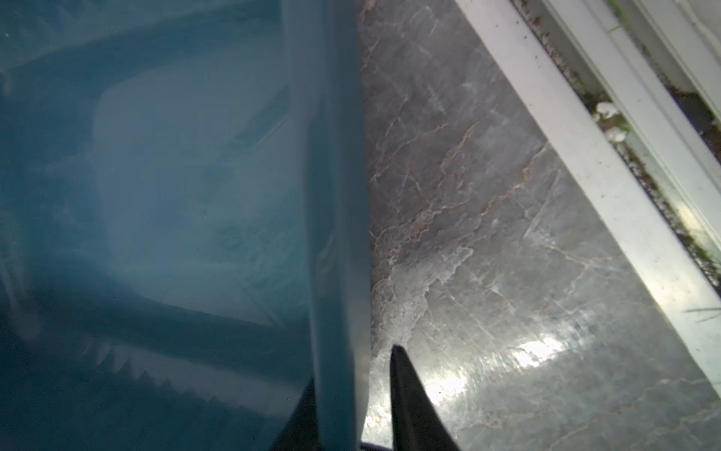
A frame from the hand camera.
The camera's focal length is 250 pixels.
**Question:** Tell me the distance from the viewpoint to the point at (128, 71).
**Answer:** 133 mm.

**Question:** How far is the point at (111, 41) from where the picture was taken?
**Answer:** 131 mm.

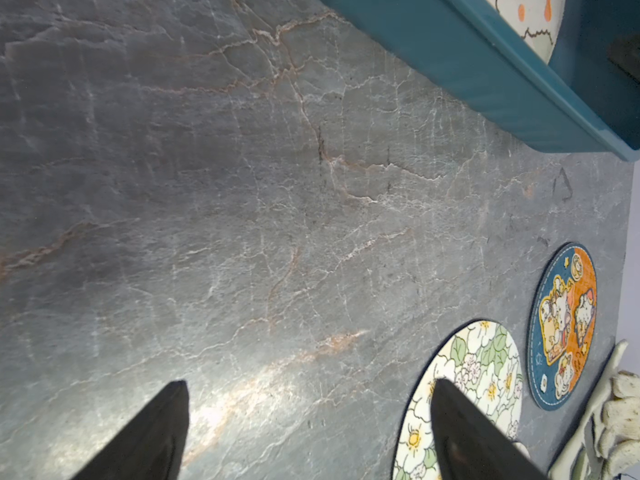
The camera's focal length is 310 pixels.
**Question:** Tell me the distance from the viewpoint to the point at (16, 455).
**Answer:** 110 mm.

**Question:** How far is the point at (60, 184) from where the picture was taken?
**Answer:** 107 mm.

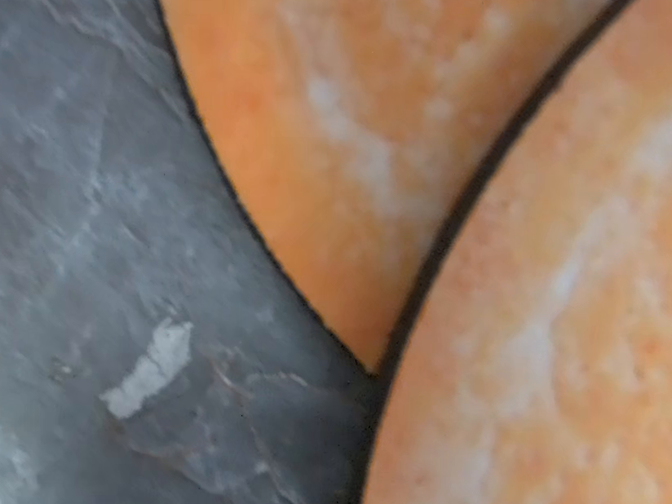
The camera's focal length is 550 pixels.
**Question:** Tell me the distance from the viewpoint to the point at (320, 406).
**Answer:** 95 mm.

**Question:** How far is the point at (439, 170) from where the picture was taken?
**Answer:** 96 mm.

